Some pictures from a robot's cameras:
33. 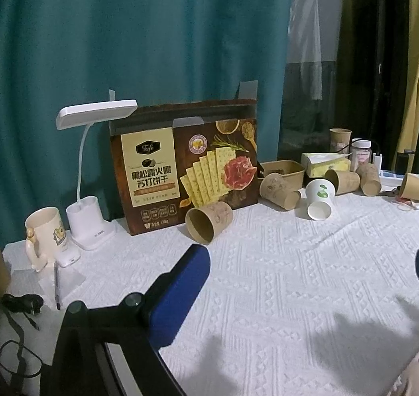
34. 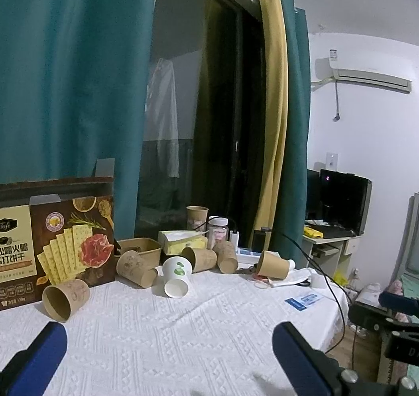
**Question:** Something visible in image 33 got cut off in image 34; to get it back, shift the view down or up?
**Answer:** Down

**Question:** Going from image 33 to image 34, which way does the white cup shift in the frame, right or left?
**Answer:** Left

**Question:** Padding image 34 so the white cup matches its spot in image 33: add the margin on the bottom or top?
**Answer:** Bottom

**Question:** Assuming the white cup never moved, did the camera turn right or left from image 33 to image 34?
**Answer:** Right

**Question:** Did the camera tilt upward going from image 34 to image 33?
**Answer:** No

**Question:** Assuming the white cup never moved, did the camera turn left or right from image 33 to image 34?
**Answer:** Right

